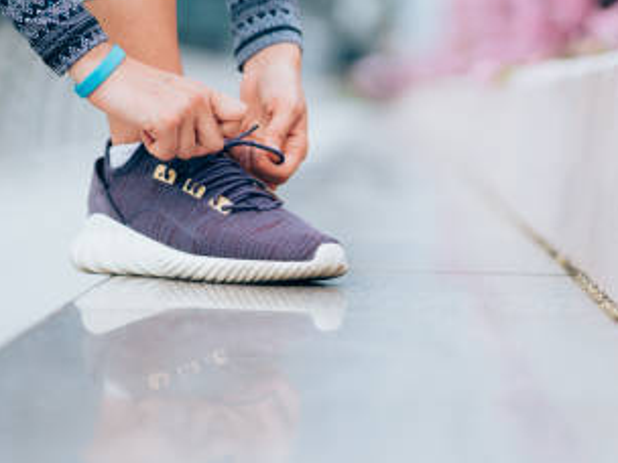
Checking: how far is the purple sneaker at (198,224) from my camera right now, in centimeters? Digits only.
145.9
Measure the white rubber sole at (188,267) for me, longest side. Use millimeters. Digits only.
251
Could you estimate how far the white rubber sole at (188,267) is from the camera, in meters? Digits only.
1.470
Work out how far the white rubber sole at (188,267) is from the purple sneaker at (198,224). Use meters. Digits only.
0.042
